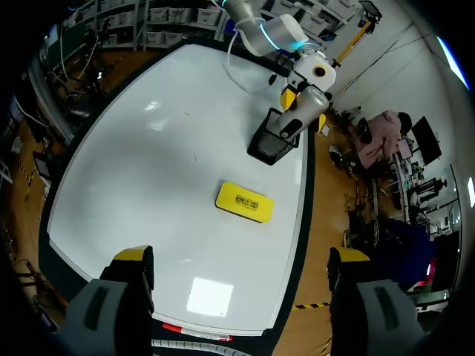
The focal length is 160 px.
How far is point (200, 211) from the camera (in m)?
0.284
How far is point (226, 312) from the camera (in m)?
0.227
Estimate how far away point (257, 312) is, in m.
0.243
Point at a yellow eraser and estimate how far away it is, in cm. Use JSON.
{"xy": [234, 199], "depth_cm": 29.3}
